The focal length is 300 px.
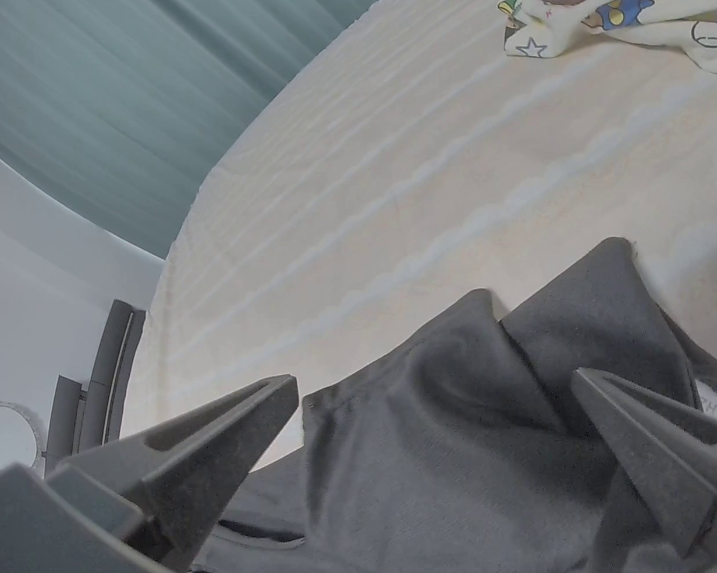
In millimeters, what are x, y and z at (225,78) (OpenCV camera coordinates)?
(-683, -936, 1193)

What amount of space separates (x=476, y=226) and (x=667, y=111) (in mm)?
134

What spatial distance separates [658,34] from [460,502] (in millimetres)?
275

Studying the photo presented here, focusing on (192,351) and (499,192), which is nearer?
(499,192)

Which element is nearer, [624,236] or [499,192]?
[624,236]

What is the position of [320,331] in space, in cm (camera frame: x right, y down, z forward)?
(-3.0, 3.5, 24.2)

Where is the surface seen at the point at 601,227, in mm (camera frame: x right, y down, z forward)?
(114, -24, 111)

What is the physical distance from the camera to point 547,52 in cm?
15.9

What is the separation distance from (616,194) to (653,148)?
36 mm

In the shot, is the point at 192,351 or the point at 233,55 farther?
the point at 233,55

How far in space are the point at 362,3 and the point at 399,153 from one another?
4.049 feet

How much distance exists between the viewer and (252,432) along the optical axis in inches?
3.14

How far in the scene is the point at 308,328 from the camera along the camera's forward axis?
256 mm

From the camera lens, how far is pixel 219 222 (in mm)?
670

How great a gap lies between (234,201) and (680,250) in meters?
0.721

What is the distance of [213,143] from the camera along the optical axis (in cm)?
149.7

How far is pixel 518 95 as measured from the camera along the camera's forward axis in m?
0.173

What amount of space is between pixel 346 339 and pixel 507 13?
31.6 cm

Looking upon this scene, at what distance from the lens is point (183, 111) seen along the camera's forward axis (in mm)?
1322

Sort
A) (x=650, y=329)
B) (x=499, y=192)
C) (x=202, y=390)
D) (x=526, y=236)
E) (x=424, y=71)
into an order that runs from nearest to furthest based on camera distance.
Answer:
(x=650, y=329) < (x=526, y=236) < (x=499, y=192) < (x=424, y=71) < (x=202, y=390)

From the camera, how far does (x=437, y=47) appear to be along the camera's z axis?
28.8cm

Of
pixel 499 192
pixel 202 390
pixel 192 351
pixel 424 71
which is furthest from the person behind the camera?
pixel 192 351

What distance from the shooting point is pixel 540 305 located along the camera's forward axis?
0.374ft
